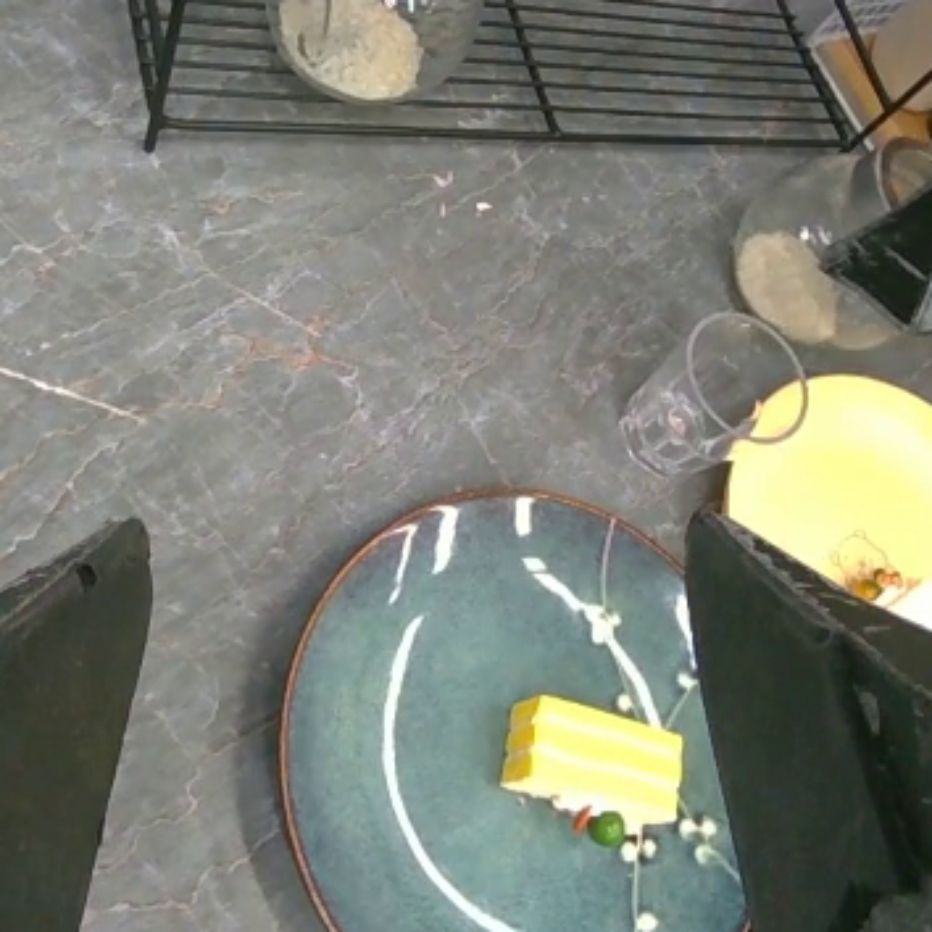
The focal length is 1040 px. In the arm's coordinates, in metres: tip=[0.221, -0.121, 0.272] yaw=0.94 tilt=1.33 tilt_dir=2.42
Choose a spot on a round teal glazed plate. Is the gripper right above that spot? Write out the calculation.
Round teal glazed plate: at (504, 928)
Going straight down, the gripper lands at: (176, 764)
Gap right in the picture ≈ 0.124 m
Gap up in the picture ≈ -0.056 m
Picture right, in the arm's axes = (cos(yaw), sin(yaw)) = (cos(0.94), sin(0.94)) = (0.590, 0.808)
Picture up, in the arm's axes = (-sin(yaw), cos(yaw)) = (-0.808, 0.590)
Move = gap right × picture right + gap up × picture up = 0.124 × (0.590, 0.808) + (-0.056) × (-0.808, 0.590) = (0.118, 0.067) m
Target = tip + move = (0.221, -0.121) + (0.118, 0.067) = (0.339, -0.054) m
Length of the move = √(0.118² + 0.067²) = 0.136 m
Lined up (within 0.02 m)? 0.136 ≥ 0.02, so no
